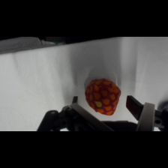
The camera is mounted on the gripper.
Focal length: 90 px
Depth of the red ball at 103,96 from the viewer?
14.6 cm
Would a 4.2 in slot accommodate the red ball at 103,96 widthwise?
Yes
